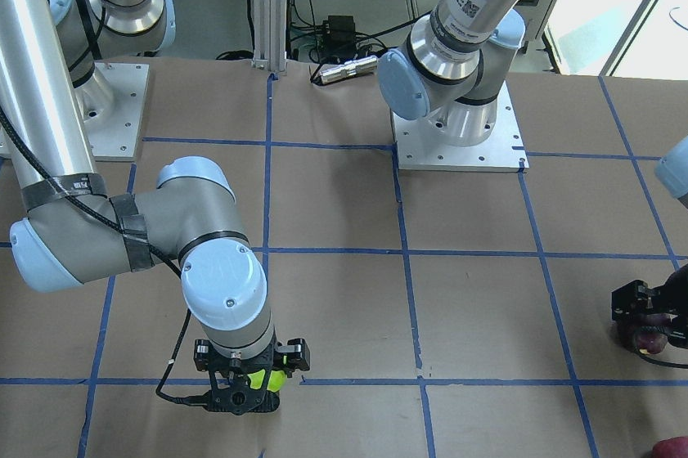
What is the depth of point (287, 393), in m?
0.836
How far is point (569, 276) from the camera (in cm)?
97.8
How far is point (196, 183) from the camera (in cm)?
58.4
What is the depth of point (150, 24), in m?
0.918
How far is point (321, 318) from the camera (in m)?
0.911
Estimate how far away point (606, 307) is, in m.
0.946
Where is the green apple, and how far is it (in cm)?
(257, 377), 64.9 cm
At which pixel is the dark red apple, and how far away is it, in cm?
(627, 330), 87.7 cm
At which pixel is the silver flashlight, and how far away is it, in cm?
(349, 69), 118.6 cm
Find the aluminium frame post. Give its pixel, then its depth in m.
(270, 15), 1.086 m
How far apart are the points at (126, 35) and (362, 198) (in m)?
0.475
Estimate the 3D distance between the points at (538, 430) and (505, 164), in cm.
51.5
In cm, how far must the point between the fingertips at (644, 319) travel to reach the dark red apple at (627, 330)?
3.1
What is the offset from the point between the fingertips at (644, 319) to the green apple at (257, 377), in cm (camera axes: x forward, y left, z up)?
-22.6, 57.3, -5.7
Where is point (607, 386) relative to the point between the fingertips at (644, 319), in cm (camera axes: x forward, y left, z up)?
0.0, 5.6, -10.3
